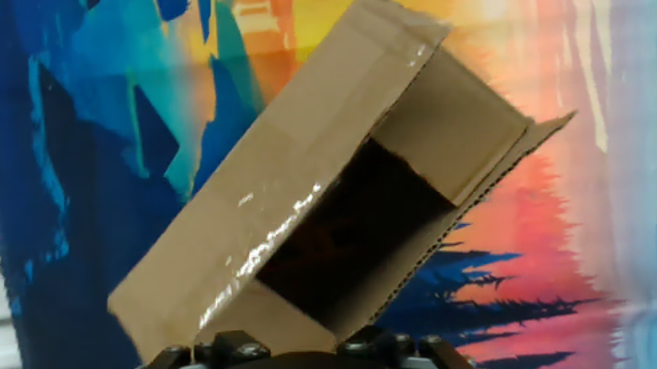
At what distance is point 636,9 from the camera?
17.46 inches

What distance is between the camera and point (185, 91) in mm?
433

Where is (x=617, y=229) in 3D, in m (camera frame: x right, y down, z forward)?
(0.215, 0.034, 0.457)

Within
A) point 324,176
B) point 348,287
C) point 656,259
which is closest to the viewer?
point 324,176

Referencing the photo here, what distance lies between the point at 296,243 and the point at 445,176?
15.0 cm

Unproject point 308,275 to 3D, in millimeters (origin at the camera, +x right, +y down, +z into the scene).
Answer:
(-14, 64, 423)

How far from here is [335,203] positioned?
1.380ft

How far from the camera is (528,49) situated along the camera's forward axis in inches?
17.41

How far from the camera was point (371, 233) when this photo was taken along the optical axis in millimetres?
422

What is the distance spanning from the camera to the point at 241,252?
0.28 m

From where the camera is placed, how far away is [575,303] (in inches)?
18.10

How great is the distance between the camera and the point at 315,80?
288 mm

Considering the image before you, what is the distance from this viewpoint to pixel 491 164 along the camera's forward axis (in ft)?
0.99

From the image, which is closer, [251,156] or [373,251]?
[251,156]

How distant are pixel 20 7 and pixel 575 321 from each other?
18.33 inches

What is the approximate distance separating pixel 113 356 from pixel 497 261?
11.63 inches

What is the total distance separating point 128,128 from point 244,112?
0.09 meters

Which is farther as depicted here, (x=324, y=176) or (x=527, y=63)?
(x=527, y=63)

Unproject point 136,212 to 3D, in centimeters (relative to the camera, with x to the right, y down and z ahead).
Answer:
(-14.1, 2.1, 43.9)

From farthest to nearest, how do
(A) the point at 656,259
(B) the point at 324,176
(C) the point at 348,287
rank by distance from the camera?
1. (A) the point at 656,259
2. (C) the point at 348,287
3. (B) the point at 324,176

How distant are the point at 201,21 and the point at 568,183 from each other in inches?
11.51

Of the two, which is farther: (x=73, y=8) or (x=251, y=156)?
(x=73, y=8)

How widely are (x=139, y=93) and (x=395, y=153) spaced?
220 mm
